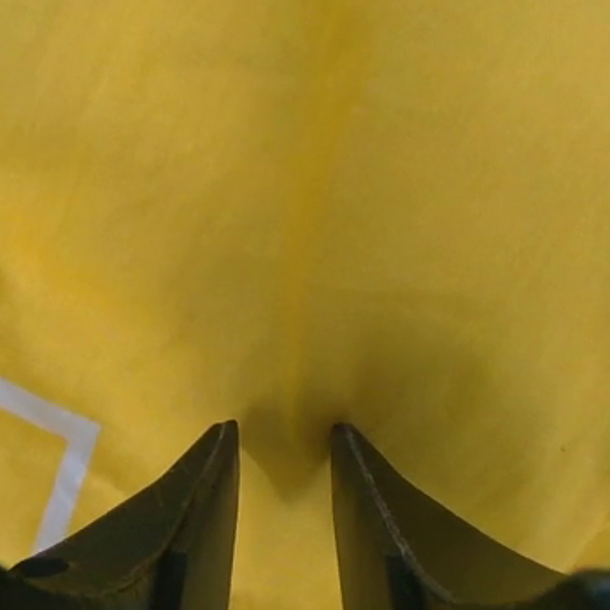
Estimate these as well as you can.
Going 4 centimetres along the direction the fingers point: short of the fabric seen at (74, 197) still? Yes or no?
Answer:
No.
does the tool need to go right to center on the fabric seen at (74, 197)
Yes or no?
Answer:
No.
